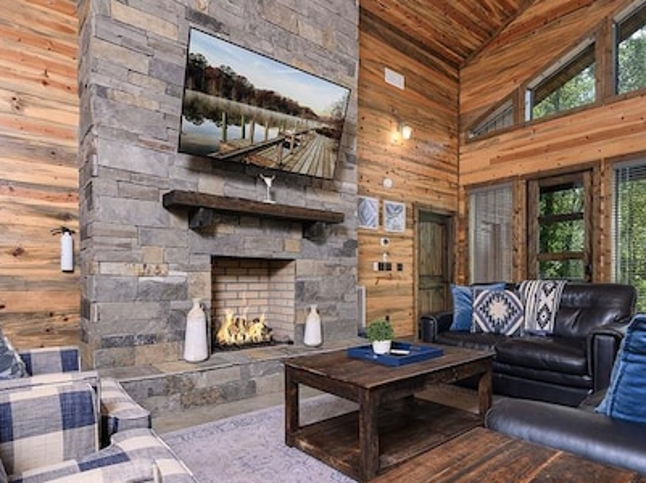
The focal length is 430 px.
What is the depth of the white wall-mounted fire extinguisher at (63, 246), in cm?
318.9
